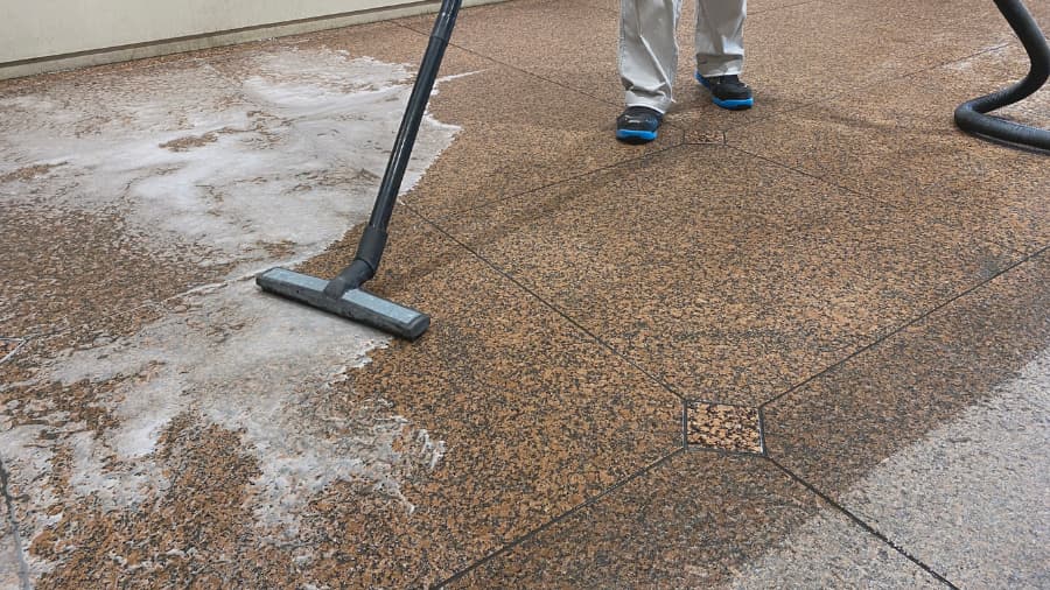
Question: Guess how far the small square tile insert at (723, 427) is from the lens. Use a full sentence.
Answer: The depth at the small square tile insert at (723, 427) is 6.2 ft.

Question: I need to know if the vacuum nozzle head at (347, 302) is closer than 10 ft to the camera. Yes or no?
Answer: Yes

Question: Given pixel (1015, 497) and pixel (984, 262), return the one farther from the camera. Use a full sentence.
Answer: Out of pixel (1015, 497) and pixel (984, 262), the one further from the camera is pixel (984, 262).

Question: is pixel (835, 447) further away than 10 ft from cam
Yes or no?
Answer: No

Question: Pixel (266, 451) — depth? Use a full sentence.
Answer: In camera coordinates, pixel (266, 451) has a depth of 6.1 ft.

